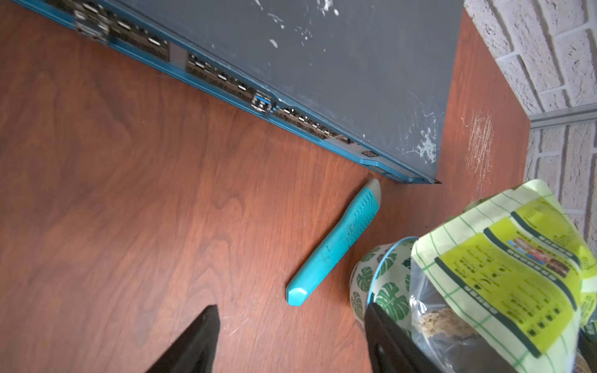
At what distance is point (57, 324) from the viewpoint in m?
0.124

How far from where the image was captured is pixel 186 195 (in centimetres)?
15.6

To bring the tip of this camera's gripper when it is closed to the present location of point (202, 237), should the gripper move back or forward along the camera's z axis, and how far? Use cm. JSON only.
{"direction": "forward", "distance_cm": 6.7}

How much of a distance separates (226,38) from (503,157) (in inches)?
24.79

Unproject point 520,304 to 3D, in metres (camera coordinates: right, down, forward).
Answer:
(0.158, 0.073, 0.145)

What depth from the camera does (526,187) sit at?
21.1 cm

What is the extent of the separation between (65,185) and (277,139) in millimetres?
144

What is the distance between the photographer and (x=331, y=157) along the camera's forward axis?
0.223 meters

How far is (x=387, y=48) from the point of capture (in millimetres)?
197

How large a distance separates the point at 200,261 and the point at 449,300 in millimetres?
192

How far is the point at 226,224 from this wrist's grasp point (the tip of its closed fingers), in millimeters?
98

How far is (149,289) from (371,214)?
21.1 cm

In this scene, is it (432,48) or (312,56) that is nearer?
(312,56)

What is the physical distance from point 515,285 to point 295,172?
189mm

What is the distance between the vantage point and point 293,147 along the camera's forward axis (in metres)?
0.200

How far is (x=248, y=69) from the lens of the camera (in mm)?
133

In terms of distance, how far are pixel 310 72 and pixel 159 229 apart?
0.153 m

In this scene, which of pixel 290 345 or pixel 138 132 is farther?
pixel 290 345

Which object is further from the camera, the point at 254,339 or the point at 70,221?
the point at 254,339

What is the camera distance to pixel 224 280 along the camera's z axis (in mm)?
172

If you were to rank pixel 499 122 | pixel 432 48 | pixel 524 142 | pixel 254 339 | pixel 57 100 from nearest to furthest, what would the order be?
pixel 57 100 → pixel 254 339 → pixel 432 48 → pixel 499 122 → pixel 524 142

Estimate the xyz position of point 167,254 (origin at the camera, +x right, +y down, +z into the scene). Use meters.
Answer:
(-0.092, 0.042, 0.151)

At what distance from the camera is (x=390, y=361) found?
0.074 m

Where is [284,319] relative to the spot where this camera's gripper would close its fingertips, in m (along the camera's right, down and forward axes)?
(-0.009, 0.064, 0.106)

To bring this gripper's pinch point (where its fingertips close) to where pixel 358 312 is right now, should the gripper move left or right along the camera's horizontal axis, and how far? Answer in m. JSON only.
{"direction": "right", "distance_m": 0.060}

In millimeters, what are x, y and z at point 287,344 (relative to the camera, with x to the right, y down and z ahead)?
(-7, 138, 204)

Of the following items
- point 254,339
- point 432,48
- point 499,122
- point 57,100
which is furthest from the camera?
point 499,122
